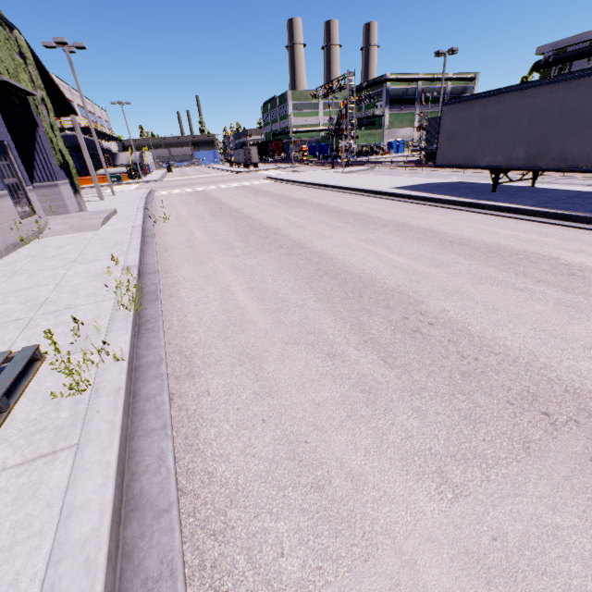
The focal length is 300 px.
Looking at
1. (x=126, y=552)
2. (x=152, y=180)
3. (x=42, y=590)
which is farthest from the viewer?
(x=152, y=180)

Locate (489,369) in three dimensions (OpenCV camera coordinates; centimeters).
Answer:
(227, 86, 346)

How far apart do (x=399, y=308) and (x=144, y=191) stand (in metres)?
26.5

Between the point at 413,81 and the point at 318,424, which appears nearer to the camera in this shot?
the point at 318,424

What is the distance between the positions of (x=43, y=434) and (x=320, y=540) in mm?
2662

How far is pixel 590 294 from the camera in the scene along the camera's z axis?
15.8ft

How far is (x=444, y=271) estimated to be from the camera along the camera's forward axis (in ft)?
20.0

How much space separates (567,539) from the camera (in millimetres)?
1978

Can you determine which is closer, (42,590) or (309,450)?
(42,590)

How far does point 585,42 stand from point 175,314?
1901 inches

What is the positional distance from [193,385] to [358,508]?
2.25 meters

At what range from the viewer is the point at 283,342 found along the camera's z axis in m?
4.26

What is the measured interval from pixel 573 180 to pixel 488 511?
63.3 ft

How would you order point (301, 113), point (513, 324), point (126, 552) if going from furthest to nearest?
point (301, 113)
point (513, 324)
point (126, 552)

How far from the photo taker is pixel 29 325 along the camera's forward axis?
4770mm

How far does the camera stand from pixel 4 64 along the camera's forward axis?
11297 mm

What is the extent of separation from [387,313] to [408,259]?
2.64m

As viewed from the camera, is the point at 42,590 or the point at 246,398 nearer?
the point at 42,590

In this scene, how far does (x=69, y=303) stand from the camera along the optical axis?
17.7 ft

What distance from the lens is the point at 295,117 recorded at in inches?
2852

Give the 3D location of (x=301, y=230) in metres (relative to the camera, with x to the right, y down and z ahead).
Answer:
(0.17, -2.23, 10.10)

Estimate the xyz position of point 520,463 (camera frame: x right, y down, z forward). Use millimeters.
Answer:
(1859, 1391, 2453)

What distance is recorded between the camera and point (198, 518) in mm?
2264
